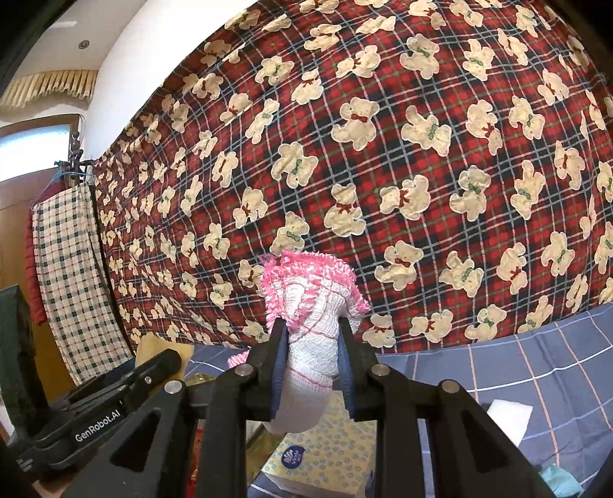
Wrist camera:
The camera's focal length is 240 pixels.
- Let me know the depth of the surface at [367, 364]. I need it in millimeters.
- 76mm from the camera.
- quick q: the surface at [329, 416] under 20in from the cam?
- Yes
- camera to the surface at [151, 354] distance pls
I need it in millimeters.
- That's 143mm.
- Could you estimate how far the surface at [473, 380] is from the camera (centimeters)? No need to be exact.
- Estimated at 23cm.
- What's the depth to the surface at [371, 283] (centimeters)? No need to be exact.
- Looks like 34cm.
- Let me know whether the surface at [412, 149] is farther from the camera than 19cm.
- Yes
